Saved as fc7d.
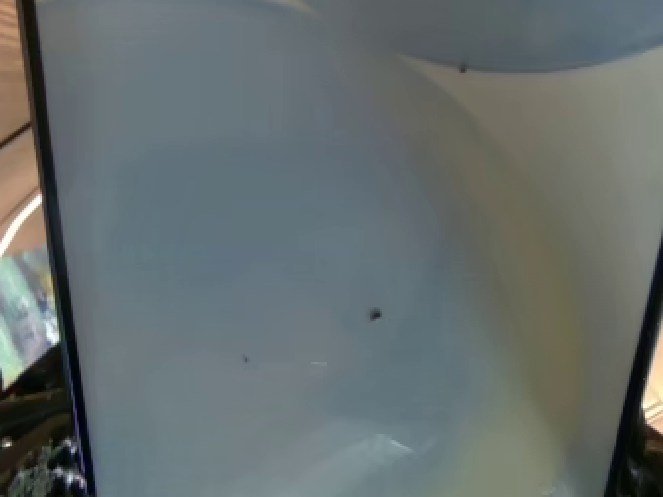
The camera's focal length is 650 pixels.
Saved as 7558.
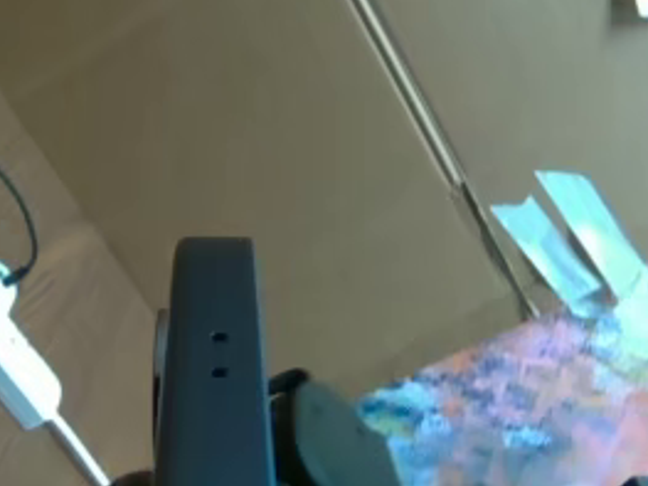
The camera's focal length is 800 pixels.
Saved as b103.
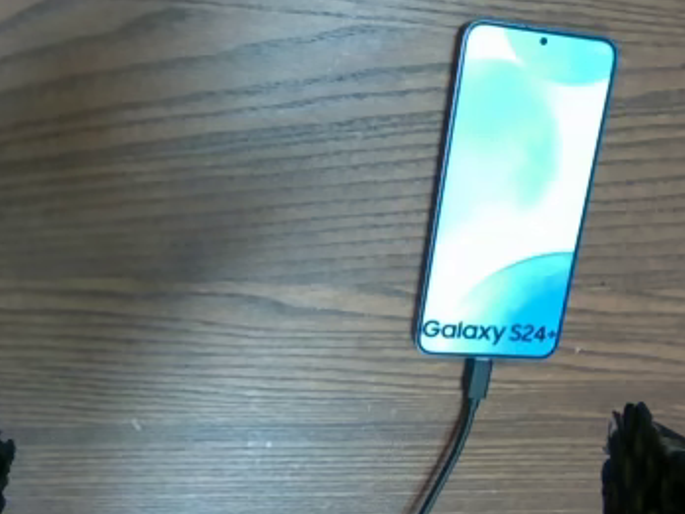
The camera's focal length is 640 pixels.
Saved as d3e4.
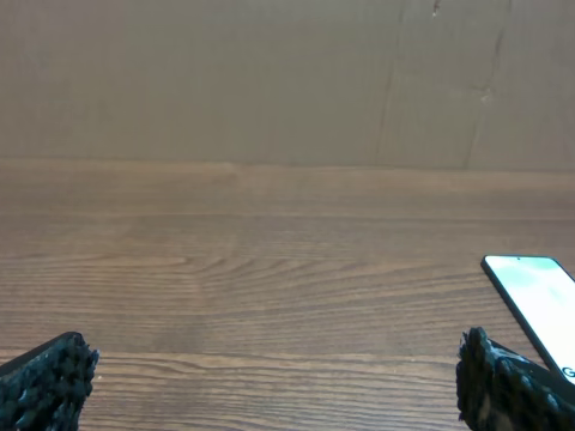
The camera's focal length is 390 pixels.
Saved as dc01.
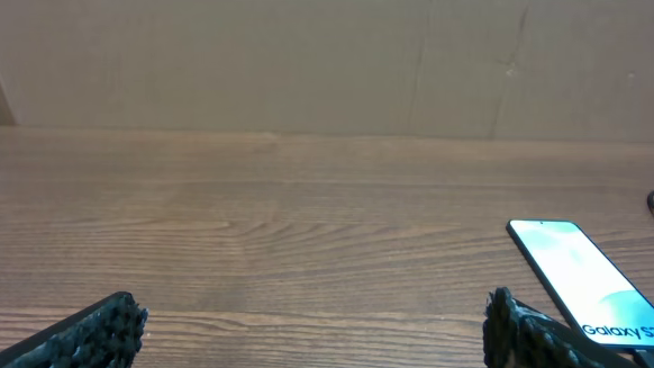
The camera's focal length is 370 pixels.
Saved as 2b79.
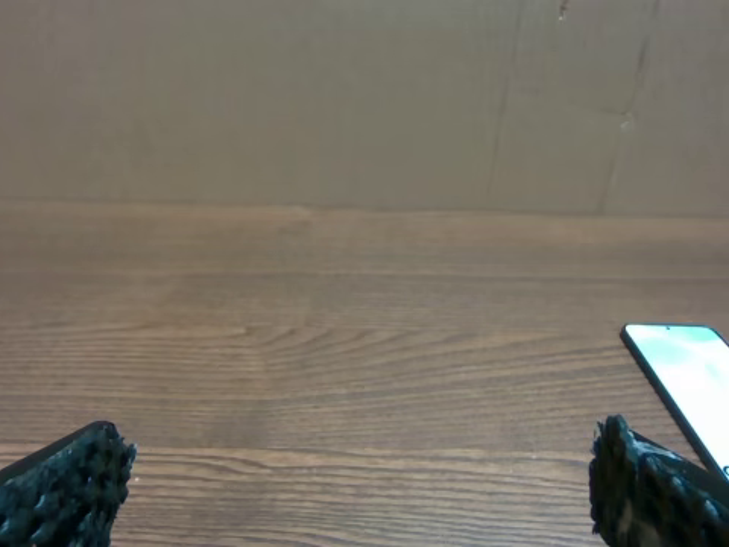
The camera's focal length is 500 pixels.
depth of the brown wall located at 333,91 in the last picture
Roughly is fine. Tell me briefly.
56cm.
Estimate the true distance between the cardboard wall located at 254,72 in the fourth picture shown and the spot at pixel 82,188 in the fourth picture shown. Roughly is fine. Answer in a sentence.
It's about 29cm.
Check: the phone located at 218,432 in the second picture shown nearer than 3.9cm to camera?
No.
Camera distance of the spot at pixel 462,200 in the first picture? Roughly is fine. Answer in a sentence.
I'd say 7cm.
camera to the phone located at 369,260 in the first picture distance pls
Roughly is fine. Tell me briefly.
8cm.
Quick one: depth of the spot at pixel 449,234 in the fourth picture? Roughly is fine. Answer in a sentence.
The spot at pixel 449,234 in the fourth picture sits about 46cm away.
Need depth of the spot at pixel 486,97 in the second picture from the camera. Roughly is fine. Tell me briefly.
Estimated at 100cm.
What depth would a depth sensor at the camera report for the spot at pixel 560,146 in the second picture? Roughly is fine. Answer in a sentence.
It's roughly 103cm from the lens.
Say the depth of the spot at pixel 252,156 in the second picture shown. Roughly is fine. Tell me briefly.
About 100cm.
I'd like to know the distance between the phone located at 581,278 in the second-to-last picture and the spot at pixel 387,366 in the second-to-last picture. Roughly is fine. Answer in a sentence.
That's roughly 21cm.
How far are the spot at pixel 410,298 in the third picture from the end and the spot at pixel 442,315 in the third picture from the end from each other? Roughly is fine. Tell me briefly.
Around 3cm, point to point.
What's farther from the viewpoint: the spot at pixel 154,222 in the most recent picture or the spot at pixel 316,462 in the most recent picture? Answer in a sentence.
The spot at pixel 154,222 in the most recent picture is more distant.
